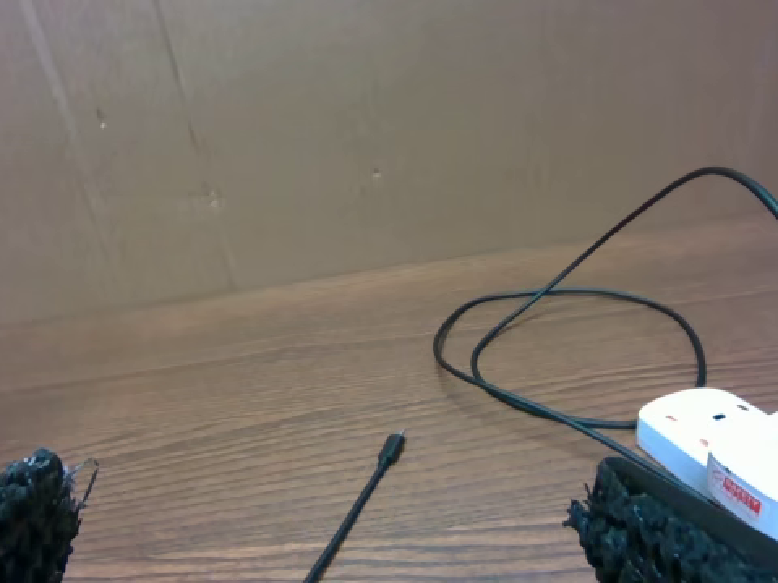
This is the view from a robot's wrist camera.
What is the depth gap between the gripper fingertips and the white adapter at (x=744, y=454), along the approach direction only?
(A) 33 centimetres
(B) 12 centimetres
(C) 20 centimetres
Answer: (B) 12 centimetres
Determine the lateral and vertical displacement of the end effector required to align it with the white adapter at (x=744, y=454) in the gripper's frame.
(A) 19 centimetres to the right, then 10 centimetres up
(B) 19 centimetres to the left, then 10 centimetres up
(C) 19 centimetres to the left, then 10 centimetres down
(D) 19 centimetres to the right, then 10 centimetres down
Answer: (D) 19 centimetres to the right, then 10 centimetres down
